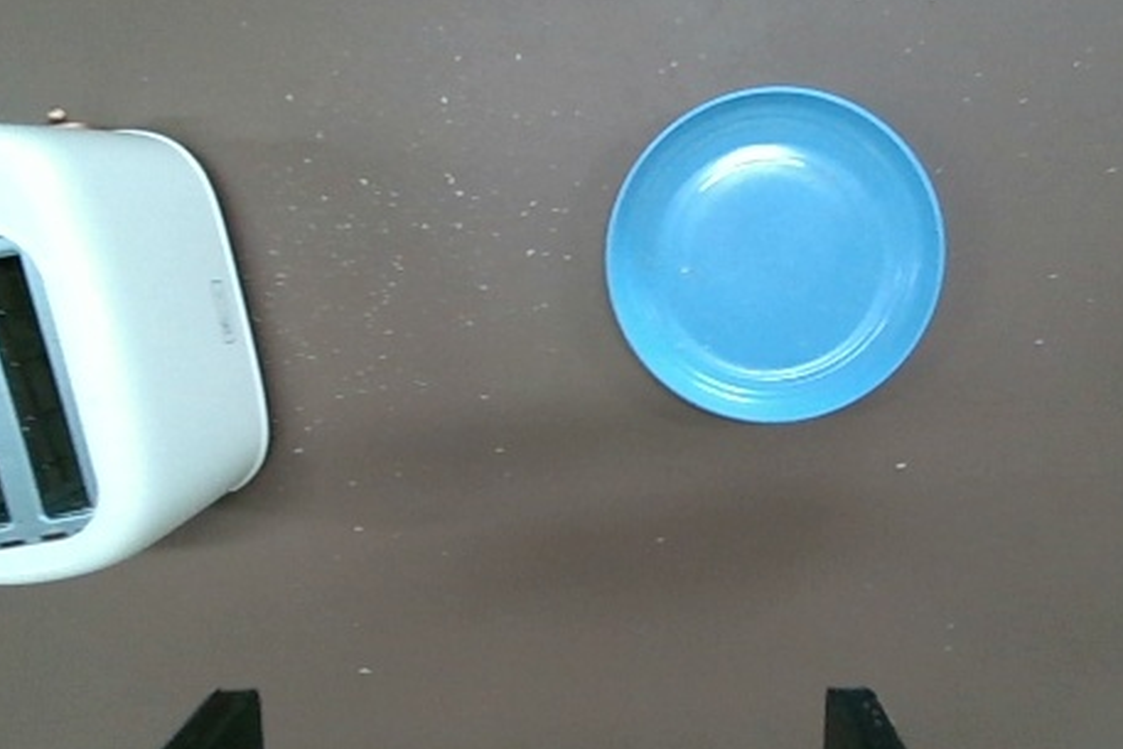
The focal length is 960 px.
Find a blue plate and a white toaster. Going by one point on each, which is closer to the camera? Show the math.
Blue plate: at (777, 222), depth ≈ 57.3 cm
White toaster: at (35, 283), depth ≈ 43.7 cm
Compare the depths: 43.7 < 57.3
Closer: white toaster
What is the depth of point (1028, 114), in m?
0.564
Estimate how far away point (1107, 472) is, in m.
0.598
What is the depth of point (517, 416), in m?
0.607
